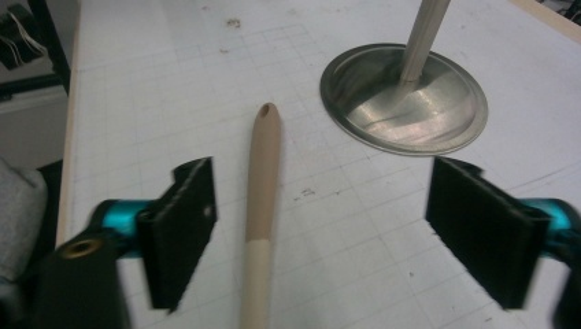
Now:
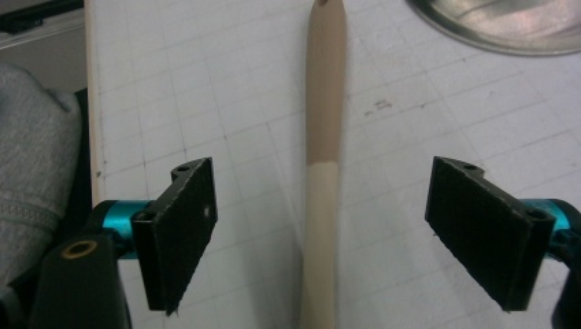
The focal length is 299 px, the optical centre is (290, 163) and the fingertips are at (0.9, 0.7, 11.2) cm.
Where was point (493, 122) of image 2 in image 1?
[389, 205]
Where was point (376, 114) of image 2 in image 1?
[302, 199]
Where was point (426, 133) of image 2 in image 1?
[340, 214]
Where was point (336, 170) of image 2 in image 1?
[268, 246]
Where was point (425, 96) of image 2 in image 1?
[340, 185]
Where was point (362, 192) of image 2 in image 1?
[290, 263]
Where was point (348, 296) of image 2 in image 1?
out of view
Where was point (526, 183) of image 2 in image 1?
[412, 252]
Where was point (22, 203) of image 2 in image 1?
out of view
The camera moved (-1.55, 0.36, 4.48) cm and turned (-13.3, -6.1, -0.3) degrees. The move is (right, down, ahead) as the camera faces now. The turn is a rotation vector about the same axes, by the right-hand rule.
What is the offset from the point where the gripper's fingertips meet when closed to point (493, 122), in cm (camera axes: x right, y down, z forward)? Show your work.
Same point in image 1: (389, 205)
Lens distortion: small
Corrected for the turn = (389, 205) rotated by (13.3, 6.1, 0.3) degrees = (425, 136)
Shift in x = 425 - 493 = -68 px
Pixels from centre = 425 - 290 = 135 px
Depth = (focal length * move right - pixels from centre * move ahead) / shift = (299 * (-1.55) - 135 * 4.48) / (-68) = (-463.45 - 604.8) / (-68) = -1068.25 / (-68) = 15.7 cm
Right of the camera = (x - centre x) * depth / focal length = (493 - 290) * 15.7 / 299 = 10.7 cm
Down from the camera = (y - centre y) * depth / focal length = (122 - 163) * 15.7 / 299 = -2.2 cm
From the fingertips = (right, down, depth) - fingertips = (10.7, -2.2, 15.7) - (0.9, 0.7, 11.2) = (9.8, -2.9, 4.5) cm
Would the fingertips close on that exact spot? no
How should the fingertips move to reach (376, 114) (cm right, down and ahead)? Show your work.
Same point in image 1: (302, 199)
Lens distortion: small
Corrected for the turn = (302, 199) rotated by (13.3, 6.1, 0.3) degrees = (334, 129)
Shift in x = 334 - 376 = -42 px
Pixels from centre = 334 - 290 = 44 px
Depth = (focal length * move right - pixels from centre * move ahead) / shift = (299 * (-1.55) - 44 * 4.48) / (-42) = (-463.45 - 197.12) / (-42) = -660.57 / (-42) = 15.7 cm
Right of the camera = (x - centre x) * depth / focal length = (376 - 290) * 15.7 / 299 = 4.5 cm
Down from the camera = (y - centre y) * depth / focal length = (114 - 163) * 15.7 / 299 = -2.6 cm
From the fingertips = (right, down, depth) - fingertips = (4.5, -2.6, 15.7) - (0.9, 0.7, 11.2) = (3.6, -3.3, 4.5) cm
Would the fingertips close on that exact spot? no
